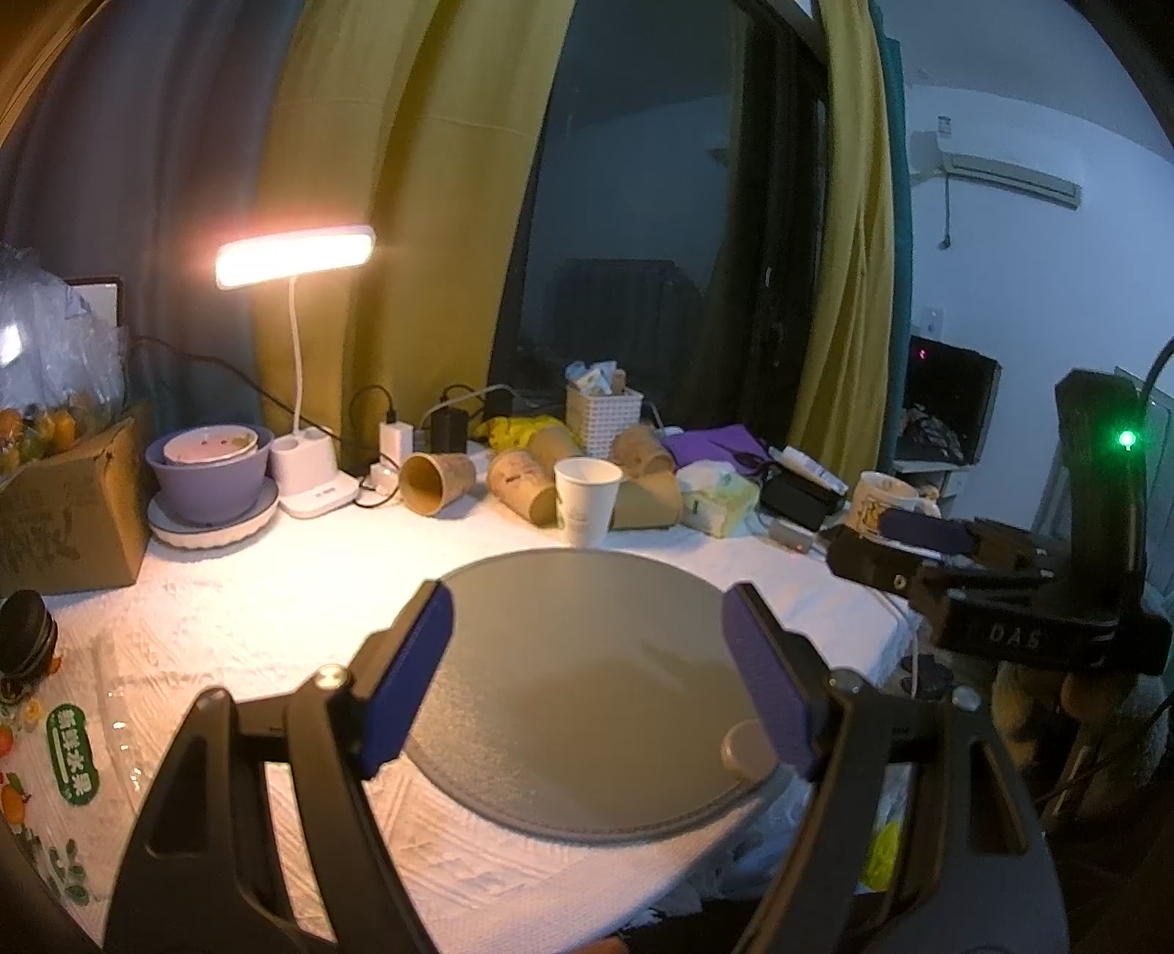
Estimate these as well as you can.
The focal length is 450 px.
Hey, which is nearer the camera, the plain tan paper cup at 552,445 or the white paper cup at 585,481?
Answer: The white paper cup
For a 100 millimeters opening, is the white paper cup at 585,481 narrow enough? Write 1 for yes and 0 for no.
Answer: 1
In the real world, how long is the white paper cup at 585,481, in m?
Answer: 0.098 meters
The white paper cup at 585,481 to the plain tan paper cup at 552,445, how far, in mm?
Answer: 195 millimeters
